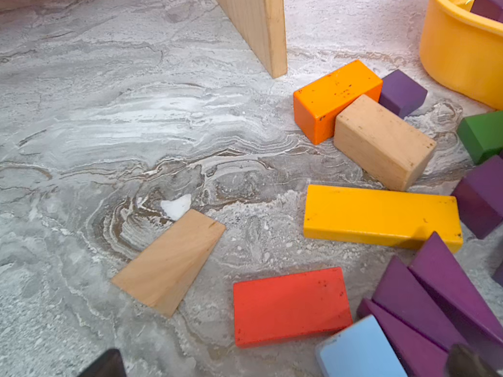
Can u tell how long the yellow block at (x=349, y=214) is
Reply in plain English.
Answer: The longest visible dimension of the yellow block at (x=349, y=214) is 0.089 metres.
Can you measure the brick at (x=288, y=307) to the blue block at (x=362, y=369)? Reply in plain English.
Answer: The blue block at (x=362, y=369) lies at a distance from the brick at (x=288, y=307) of about 0.046 metres.
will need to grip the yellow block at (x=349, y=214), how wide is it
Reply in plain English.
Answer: To grasp the yellow block at (x=349, y=214), the gripper must open about 0.031 metres.
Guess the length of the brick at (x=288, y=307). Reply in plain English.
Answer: The length of the brick at (x=288, y=307) is about 0.060 metres.
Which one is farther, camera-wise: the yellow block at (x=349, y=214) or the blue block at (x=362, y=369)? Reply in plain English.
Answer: Of the yellow block at (x=349, y=214) and the blue block at (x=362, y=369), the more remote from the camera is the yellow block.
